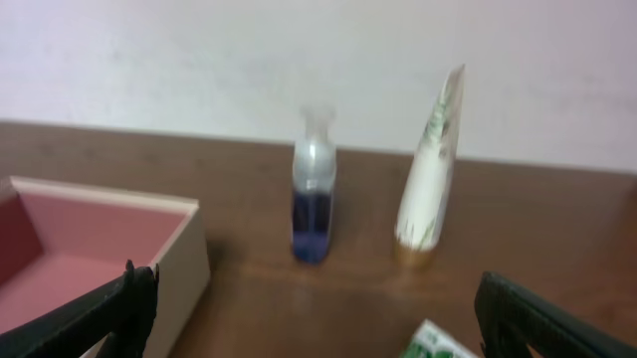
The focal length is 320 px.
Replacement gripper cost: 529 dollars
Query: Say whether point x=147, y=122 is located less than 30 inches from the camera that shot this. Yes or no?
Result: Yes.
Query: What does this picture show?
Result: It shows a brown tabletop with an open box, a bottle, a tube and part of a green and white item, with dark gripper fingers at the bottom edge.
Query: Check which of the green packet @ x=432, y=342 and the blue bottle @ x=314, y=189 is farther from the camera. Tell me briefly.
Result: It would be the blue bottle.
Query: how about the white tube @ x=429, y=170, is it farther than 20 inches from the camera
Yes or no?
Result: No.
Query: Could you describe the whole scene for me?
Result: A few items are spread out on a brown surface in front of a pale, plain background. An open box sits on the left, a clear bottle with dark blue in its lower part stands near the middle, and a white tube stands on its cap to the right. A green and white item peeks in at the bottom, between two dark gripper fingers.
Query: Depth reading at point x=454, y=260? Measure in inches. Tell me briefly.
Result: It's roughly 14.7 inches from the lens.
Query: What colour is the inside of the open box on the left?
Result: The inside of the box is pink.
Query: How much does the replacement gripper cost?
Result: 529 dollars
